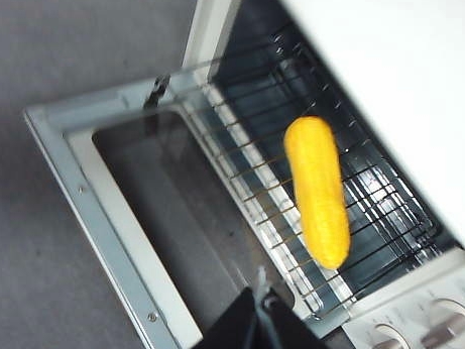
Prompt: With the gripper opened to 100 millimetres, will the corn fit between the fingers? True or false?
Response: true

